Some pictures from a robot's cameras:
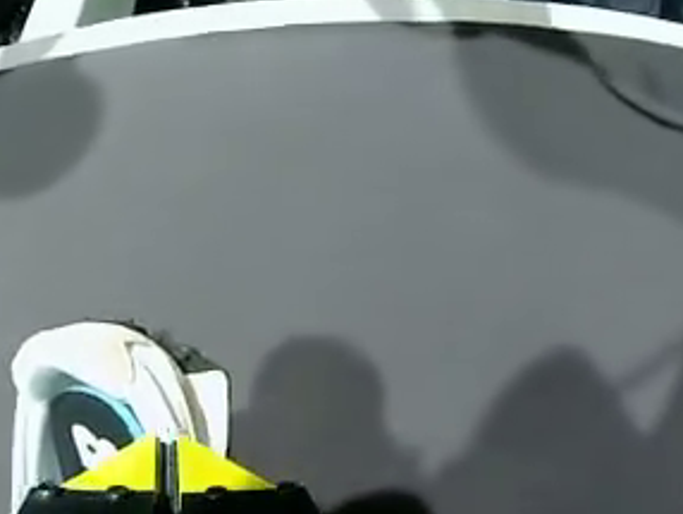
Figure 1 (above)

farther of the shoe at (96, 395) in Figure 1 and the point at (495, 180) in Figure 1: point at (495, 180) in Figure 1
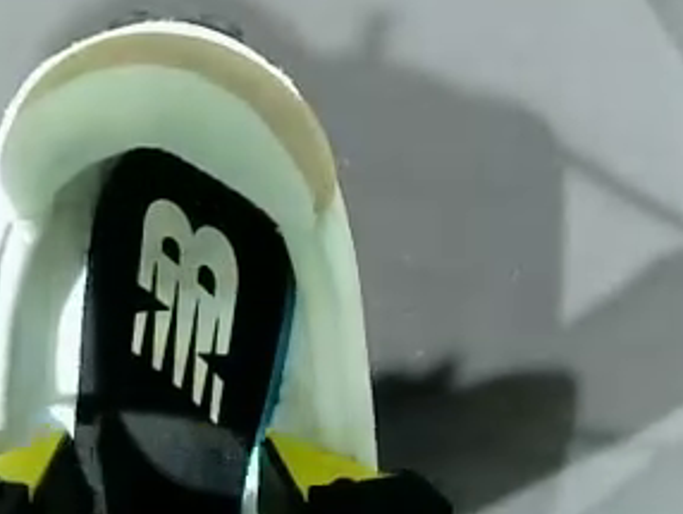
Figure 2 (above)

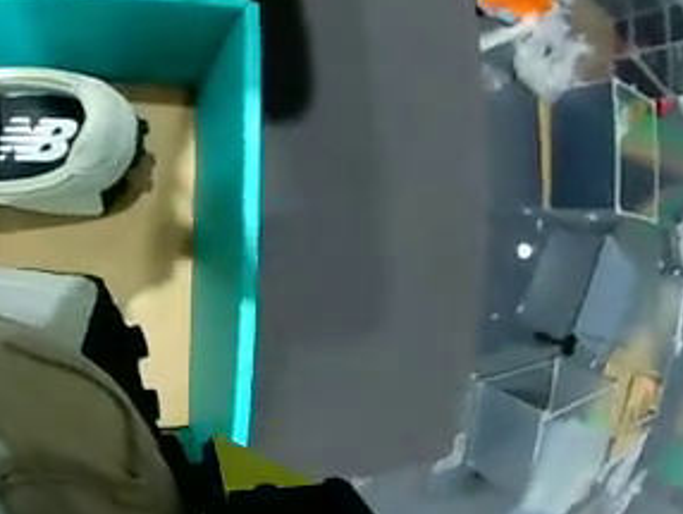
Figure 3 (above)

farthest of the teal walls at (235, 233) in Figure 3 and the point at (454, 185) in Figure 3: point at (454, 185) in Figure 3
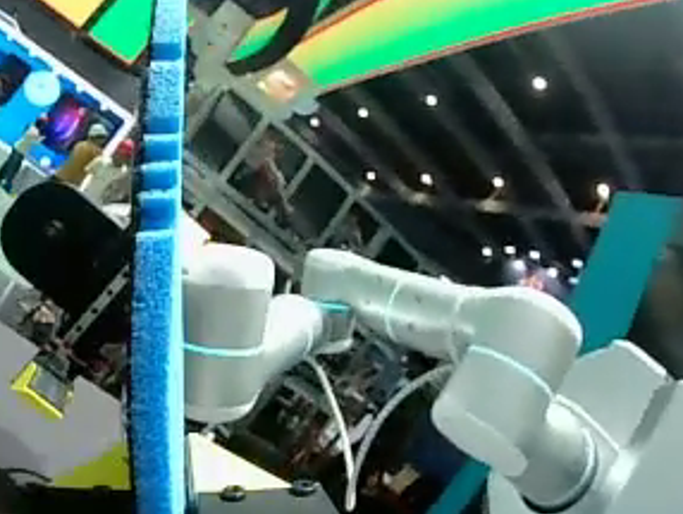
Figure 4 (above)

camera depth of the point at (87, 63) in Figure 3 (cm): 28.7
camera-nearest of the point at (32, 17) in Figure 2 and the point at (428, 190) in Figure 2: point at (32, 17) in Figure 2
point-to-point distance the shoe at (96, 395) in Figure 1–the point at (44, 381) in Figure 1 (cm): 2.3
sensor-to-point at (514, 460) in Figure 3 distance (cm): 141.3
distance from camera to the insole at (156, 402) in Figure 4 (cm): 6.6
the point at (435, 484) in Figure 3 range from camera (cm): 156.9
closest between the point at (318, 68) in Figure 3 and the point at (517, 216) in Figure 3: point at (318, 68) in Figure 3
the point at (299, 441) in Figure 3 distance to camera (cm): 42.7
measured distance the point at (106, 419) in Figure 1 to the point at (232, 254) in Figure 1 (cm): 14.2
